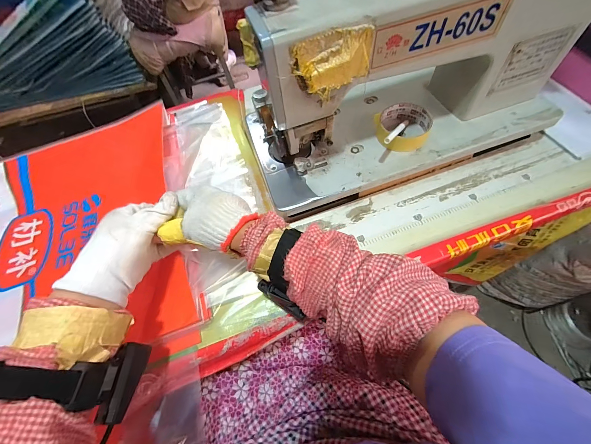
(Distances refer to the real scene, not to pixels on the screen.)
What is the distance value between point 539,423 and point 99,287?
1.083ft

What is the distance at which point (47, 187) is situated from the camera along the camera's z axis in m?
0.461

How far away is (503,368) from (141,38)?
5.464ft

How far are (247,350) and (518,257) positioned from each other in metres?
0.740

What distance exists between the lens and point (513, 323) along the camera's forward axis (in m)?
1.019

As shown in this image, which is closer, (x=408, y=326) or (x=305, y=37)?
(x=408, y=326)

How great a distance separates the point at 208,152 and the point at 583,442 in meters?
0.520

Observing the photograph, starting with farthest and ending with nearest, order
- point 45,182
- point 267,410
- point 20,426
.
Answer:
point 45,182 > point 267,410 > point 20,426

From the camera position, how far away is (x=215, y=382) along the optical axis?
40.4cm

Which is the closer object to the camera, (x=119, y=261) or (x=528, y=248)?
(x=119, y=261)

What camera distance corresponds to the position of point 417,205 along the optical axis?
0.429 metres

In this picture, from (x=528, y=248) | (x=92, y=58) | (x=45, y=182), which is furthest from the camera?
(x=92, y=58)

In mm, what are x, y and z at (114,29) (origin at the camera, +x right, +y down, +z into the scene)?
(-851, -904, 1203)

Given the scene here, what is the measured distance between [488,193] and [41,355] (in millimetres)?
581

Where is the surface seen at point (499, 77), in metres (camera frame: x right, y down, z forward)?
(0.299, -0.213, 0.377)

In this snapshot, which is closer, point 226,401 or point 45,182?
point 226,401

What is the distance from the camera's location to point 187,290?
1.108 ft

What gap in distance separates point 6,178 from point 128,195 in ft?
0.852

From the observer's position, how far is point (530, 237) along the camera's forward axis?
597mm

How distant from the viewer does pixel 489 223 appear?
0.402 meters

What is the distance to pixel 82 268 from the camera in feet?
0.794

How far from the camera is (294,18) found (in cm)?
25.8

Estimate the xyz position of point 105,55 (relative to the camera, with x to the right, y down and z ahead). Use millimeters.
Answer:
(-926, -809, 1250)
